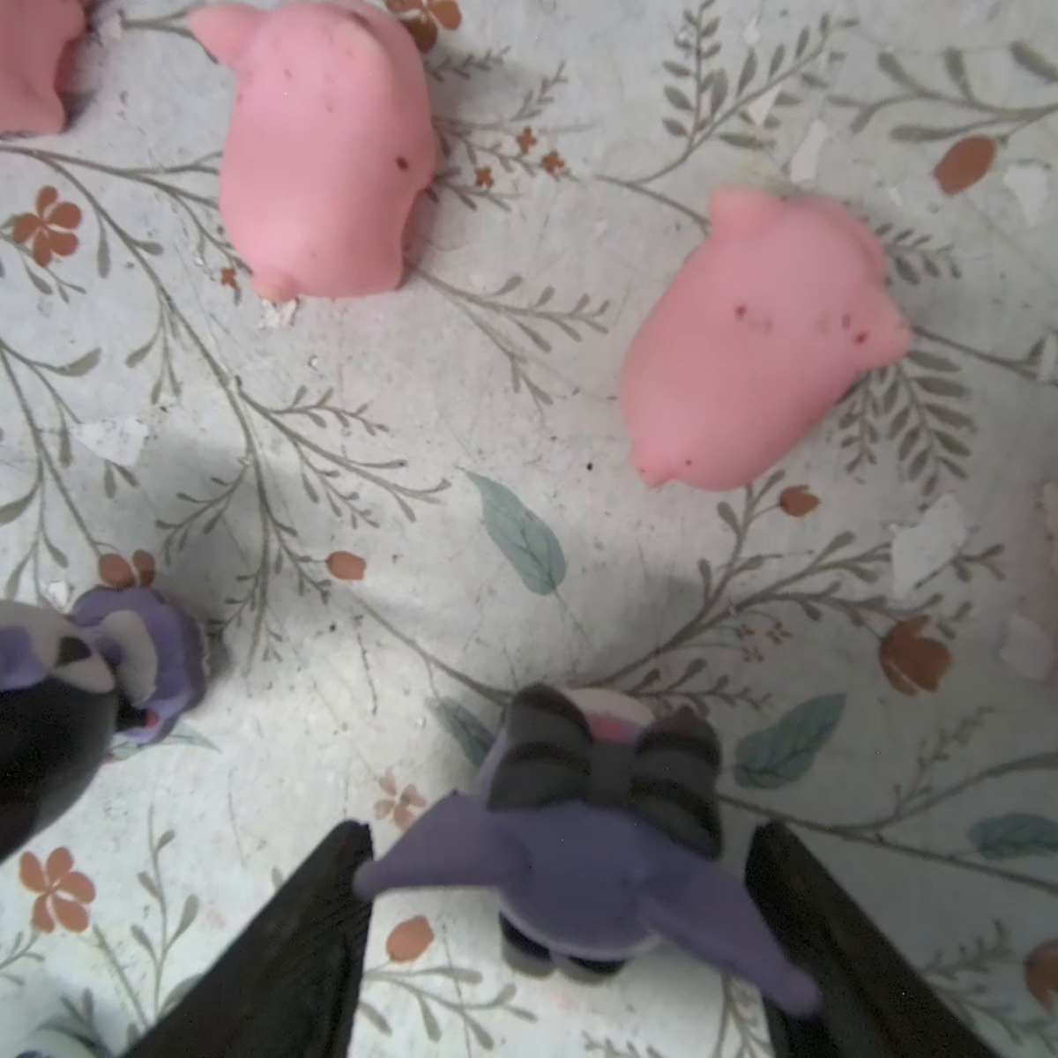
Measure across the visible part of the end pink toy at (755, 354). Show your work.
Physical span ≈ 2.9 cm
Endpoints: (683, 267), (814, 424)
Span in the image = sqrt((814 - 683)^2 + (424 - 267)^2) = 204 px
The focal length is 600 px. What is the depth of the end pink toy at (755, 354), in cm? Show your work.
Distance = focal length * physical span / span in the image = 600 * 2.9 / 204 = 8.5 cm
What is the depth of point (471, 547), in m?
0.115
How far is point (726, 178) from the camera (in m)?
0.107
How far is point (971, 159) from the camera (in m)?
0.101
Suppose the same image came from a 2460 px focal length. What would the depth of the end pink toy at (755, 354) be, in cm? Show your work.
Distance = focal length * physical span / span in the image = 2460 * 2.9 / 204 = 35.0 cm
